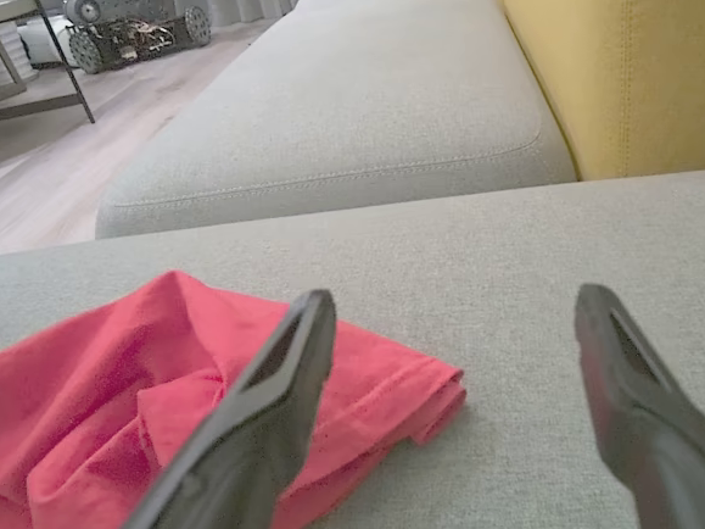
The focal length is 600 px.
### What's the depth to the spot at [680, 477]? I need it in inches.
2.6 in

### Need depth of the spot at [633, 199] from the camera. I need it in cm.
41.0 cm

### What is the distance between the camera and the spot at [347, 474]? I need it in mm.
238 mm

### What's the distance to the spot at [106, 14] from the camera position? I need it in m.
3.226 m

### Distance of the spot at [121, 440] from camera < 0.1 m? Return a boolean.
false

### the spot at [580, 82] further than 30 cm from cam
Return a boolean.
true

